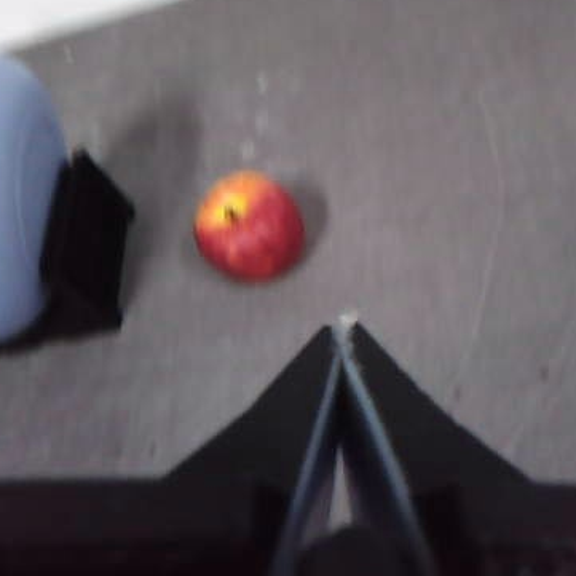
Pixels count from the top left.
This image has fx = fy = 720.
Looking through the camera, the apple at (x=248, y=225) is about 48 cm away.
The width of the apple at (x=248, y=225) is 8 cm.
